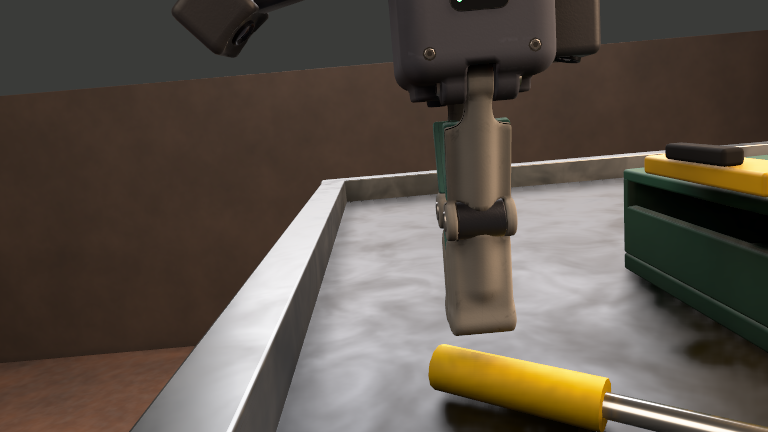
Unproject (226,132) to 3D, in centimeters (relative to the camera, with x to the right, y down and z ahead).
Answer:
(-68.7, -36.4, 247.7)

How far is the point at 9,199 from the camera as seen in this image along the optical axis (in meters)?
2.509

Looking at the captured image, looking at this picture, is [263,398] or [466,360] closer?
[263,398]

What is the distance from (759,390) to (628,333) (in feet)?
0.235

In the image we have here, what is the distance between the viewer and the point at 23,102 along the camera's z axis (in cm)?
243.9

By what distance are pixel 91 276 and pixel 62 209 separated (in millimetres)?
324

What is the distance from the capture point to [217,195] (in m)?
2.524

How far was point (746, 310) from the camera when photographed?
0.900 ft

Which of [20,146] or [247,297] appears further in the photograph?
[20,146]

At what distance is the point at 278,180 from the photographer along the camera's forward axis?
99.12 inches

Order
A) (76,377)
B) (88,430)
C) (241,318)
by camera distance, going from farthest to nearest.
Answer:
(76,377) → (88,430) → (241,318)

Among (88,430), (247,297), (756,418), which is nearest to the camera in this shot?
(756,418)

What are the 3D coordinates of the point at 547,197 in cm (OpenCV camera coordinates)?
(21.5, -2.4, 74.8)

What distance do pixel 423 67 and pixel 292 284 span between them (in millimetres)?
179

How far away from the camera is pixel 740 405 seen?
22.2cm

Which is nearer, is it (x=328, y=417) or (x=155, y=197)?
(x=328, y=417)

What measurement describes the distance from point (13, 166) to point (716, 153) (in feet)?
9.372

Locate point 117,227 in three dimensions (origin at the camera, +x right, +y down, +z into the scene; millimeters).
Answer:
(-1192, 51, 2540)

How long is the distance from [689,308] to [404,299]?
172 mm

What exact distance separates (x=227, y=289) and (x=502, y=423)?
2.507m

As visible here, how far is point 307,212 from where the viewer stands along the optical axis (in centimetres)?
58.2

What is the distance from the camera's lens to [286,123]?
2476 mm

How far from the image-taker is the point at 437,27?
0.591 feet
